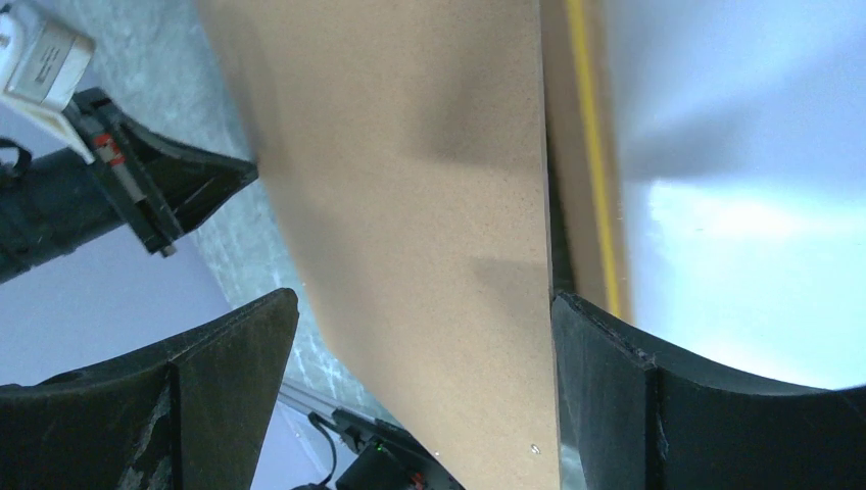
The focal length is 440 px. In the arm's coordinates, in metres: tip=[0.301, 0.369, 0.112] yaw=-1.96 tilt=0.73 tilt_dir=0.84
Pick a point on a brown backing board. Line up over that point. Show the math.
Brown backing board: pixel (386, 89)
Going straight down, the gripper lands at: (509, 229)
Gap right in the picture ~ -0.076 m
Gap up in the picture ~ 0.040 m
Picture right, in the arm's axes = (cos(yaw), sin(yaw)) = (cos(-1.96), sin(-1.96)) = (-0.379, -0.925)
Picture up, in the arm's axes = (-sin(yaw), cos(yaw)) = (0.925, -0.379)
Move = gap right * picture right + gap up * picture up = -0.076 * (-0.379, -0.925) + 0.040 * (0.925, -0.379) = (0.066, 0.055) m
New position = tip + move = (0.301, 0.369) + (0.066, 0.055) = (0.367, 0.424) m
Length of the move = sqrt(0.066**2 + 0.055**2) = 0.086 m
Lined up to begin with (within 0.02 m)? 0.086 >= 0.02, so no
